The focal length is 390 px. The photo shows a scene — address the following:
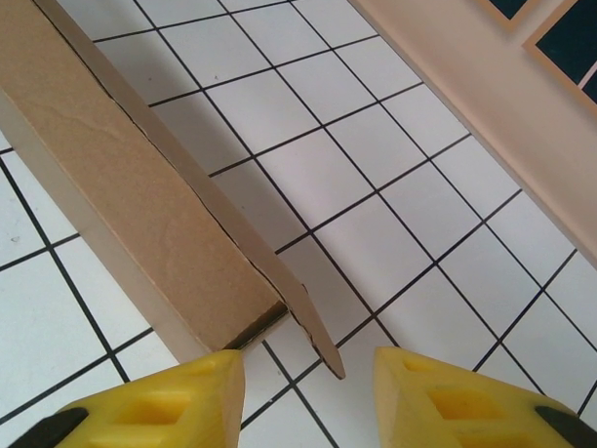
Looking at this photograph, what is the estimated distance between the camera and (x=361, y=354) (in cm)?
34.0

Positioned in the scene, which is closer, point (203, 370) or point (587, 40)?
point (203, 370)

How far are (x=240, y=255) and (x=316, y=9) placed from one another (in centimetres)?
49.2

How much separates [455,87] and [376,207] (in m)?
0.262

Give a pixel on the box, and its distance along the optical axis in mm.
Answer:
(116, 193), 181 mm

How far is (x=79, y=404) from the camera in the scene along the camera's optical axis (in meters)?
0.064

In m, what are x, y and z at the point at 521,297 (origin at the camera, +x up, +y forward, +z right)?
(-0.081, 0.423, 0.248)

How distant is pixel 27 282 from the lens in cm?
28.8

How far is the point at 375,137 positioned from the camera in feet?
1.535

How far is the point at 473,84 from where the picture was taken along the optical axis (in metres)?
0.531

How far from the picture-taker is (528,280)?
0.436 m

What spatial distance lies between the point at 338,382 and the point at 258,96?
315 millimetres

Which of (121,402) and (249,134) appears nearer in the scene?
(121,402)

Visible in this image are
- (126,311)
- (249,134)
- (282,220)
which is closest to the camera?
(126,311)

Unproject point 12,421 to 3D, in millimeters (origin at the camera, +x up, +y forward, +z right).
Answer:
(-129, 250, -187)

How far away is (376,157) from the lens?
45.3 centimetres

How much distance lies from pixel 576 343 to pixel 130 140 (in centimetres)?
48.0

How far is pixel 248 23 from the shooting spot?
0.494 metres
